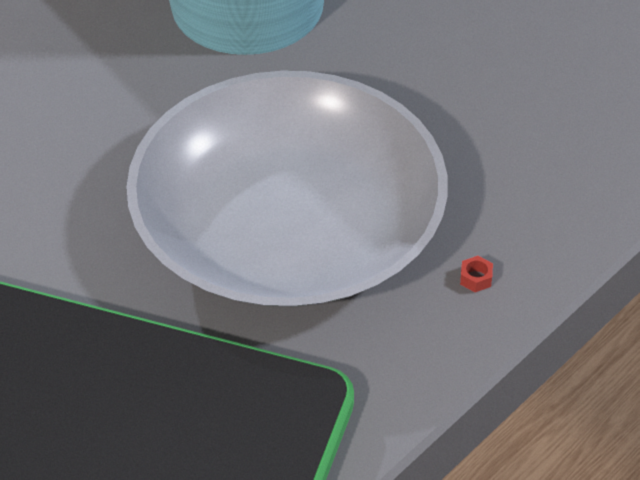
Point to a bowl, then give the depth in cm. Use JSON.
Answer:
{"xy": [287, 188], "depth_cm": 56.1}

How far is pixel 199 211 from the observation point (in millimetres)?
554

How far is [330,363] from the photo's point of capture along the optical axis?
52.0cm

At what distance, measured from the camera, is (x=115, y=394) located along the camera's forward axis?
1.648 feet

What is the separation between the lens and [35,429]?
49.4cm

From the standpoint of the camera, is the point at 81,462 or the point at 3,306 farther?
the point at 3,306

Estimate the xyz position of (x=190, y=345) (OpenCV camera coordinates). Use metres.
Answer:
(-0.038, 0.031, 0.514)

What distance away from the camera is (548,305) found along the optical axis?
53.4cm

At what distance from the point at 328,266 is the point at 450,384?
0.183ft

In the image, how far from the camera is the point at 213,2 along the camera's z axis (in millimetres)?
589

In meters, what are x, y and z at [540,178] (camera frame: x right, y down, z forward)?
(0.072, -0.020, 0.570)

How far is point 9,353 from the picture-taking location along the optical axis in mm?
512

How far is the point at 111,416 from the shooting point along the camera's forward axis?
497 millimetres

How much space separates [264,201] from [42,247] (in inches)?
2.84

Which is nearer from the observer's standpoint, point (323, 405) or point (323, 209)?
point (323, 405)

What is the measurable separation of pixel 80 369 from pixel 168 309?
0.038m

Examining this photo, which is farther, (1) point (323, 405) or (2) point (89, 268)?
(2) point (89, 268)

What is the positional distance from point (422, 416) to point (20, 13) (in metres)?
0.224
